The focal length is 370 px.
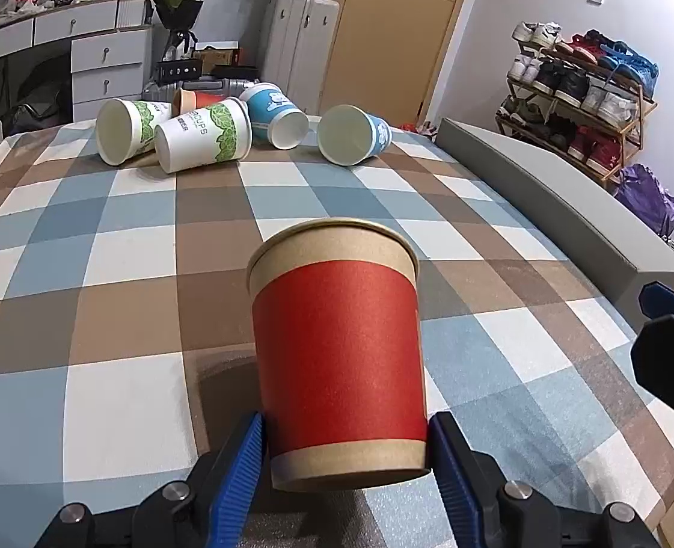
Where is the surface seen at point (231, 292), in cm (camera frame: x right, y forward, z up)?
(-6.3, 21.6, -1.0)

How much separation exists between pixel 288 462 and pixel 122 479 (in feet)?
0.265

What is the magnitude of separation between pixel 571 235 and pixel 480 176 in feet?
0.607

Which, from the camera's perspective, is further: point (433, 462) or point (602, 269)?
point (602, 269)

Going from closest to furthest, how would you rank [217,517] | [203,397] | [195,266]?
1. [217,517]
2. [203,397]
3. [195,266]

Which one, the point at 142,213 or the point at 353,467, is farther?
the point at 142,213

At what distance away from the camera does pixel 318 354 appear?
10.5 cm

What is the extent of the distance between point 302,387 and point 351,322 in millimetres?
24

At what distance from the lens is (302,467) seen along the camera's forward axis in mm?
92

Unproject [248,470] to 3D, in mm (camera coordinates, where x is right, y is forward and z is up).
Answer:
(-25, 89, -53)

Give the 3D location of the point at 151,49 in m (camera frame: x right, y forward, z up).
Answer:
(-0.939, 1.477, 1.192)

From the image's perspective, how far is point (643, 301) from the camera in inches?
5.33

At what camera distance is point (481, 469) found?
7.9cm

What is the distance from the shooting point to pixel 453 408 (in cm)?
18.0

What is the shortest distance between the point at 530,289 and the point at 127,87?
1682 millimetres

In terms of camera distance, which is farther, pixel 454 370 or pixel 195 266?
pixel 195 266

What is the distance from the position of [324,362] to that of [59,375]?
143 mm

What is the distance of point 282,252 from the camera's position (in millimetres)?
128

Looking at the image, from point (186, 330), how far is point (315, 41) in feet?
5.457

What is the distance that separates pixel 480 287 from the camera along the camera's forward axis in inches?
11.05

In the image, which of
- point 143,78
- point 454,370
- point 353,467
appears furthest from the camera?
point 143,78

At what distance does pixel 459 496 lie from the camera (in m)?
0.074

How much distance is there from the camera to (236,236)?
0.263 meters
